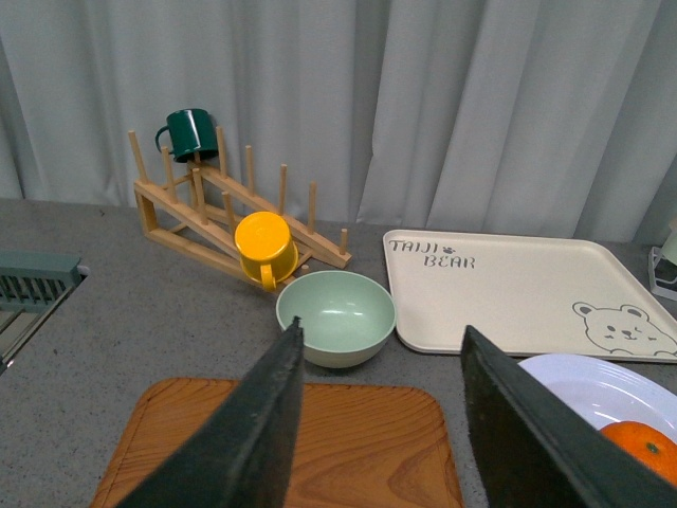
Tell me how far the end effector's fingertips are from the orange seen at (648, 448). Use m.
approx. 0.373 m
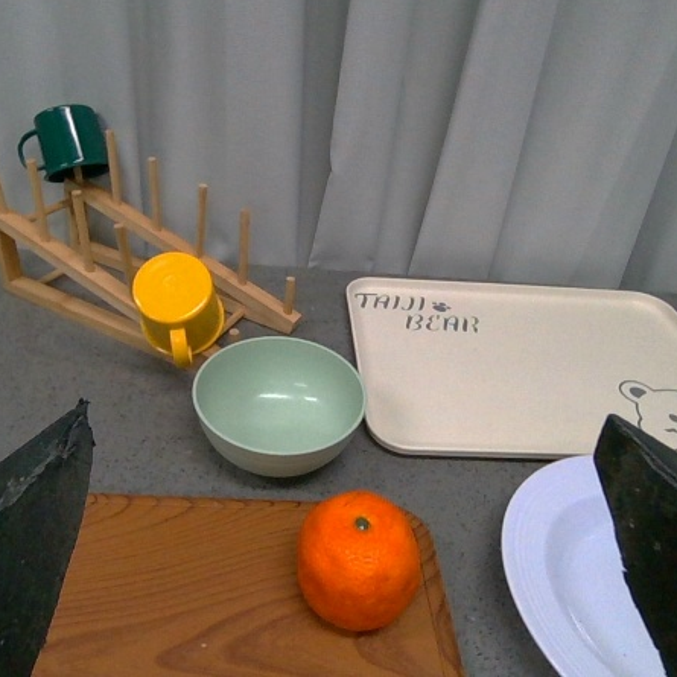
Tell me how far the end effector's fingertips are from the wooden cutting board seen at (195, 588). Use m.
approx. 0.327 m
